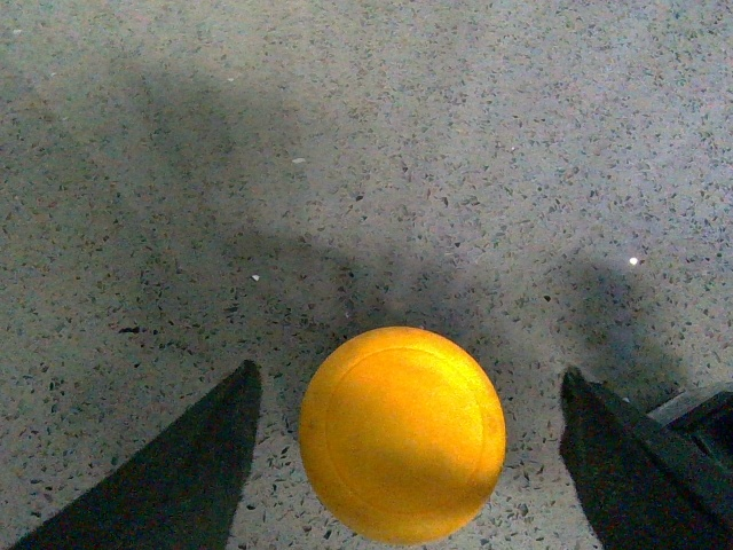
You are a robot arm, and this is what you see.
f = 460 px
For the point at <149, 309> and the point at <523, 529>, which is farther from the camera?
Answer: point at <149, 309>
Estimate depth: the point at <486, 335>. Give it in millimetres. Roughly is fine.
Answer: 165
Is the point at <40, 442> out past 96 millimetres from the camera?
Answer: yes
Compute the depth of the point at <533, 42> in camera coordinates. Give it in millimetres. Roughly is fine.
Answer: 232
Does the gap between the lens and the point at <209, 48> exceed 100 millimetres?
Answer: yes
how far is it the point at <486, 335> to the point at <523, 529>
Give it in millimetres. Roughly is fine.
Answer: 63
